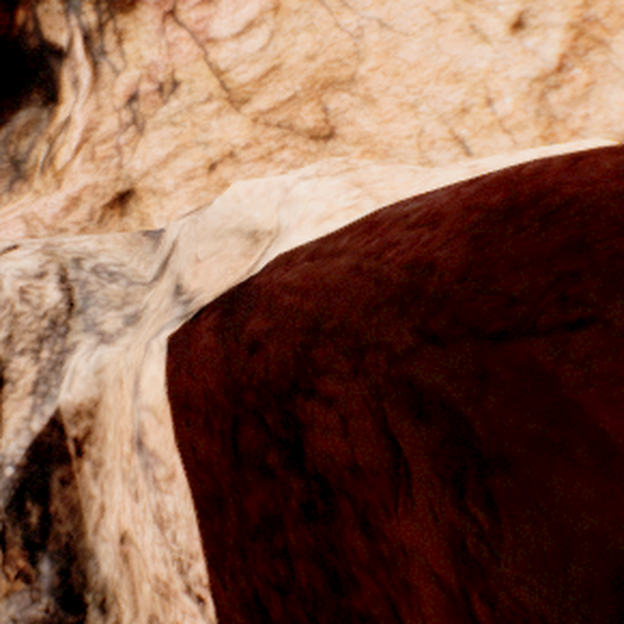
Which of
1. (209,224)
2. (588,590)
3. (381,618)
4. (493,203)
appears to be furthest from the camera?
(209,224)

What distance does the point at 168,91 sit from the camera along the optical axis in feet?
35.9

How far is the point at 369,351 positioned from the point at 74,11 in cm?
1238

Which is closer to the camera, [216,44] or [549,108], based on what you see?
[549,108]

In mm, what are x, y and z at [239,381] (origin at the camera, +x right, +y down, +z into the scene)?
(-260, 238, 2409)

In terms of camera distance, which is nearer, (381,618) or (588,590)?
(588,590)

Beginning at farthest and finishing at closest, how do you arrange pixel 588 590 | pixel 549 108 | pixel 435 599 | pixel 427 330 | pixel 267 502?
pixel 549 108
pixel 267 502
pixel 427 330
pixel 435 599
pixel 588 590

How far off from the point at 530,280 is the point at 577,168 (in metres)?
0.68

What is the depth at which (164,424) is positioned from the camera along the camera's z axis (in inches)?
113

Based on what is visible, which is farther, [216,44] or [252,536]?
[216,44]

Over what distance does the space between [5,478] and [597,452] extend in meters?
3.34

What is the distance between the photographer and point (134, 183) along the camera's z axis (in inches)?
400

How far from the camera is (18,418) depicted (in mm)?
3989

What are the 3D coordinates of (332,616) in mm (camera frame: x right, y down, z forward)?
(53, 929, 2186)

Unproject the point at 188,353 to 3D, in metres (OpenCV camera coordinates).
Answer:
(-0.51, 0.16, 2.76)

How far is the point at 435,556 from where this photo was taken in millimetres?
1567

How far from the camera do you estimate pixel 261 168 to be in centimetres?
967

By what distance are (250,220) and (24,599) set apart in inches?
93.0

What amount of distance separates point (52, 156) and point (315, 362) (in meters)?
11.2

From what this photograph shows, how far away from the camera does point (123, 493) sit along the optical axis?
3430 mm

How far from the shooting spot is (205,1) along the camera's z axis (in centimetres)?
1137

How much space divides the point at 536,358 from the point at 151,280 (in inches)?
133

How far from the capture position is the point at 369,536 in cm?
191
